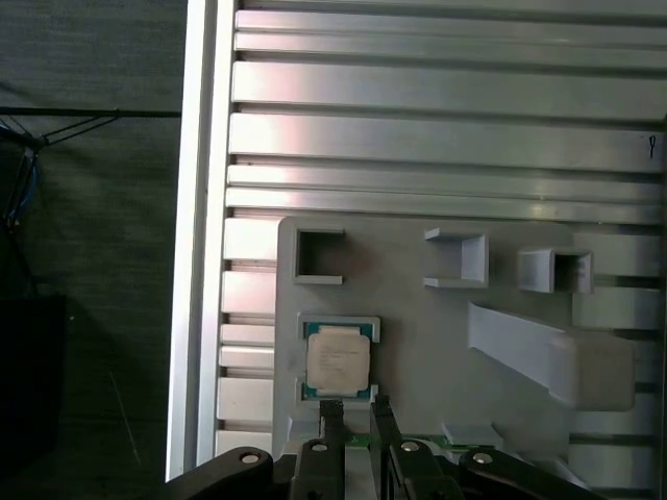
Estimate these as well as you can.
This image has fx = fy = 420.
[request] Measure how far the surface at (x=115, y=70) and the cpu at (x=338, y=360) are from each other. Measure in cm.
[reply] 127.2
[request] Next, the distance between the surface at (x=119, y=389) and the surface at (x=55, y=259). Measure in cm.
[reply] 41.3
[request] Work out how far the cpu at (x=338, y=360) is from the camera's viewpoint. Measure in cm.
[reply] 28.6
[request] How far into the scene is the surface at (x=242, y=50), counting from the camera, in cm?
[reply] 31.5
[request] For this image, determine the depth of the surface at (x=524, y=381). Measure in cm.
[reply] 30.2
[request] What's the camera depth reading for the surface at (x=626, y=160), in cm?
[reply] 31.1
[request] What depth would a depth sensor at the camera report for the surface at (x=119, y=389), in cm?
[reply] 115.8
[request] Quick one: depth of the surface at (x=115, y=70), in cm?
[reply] 120.0
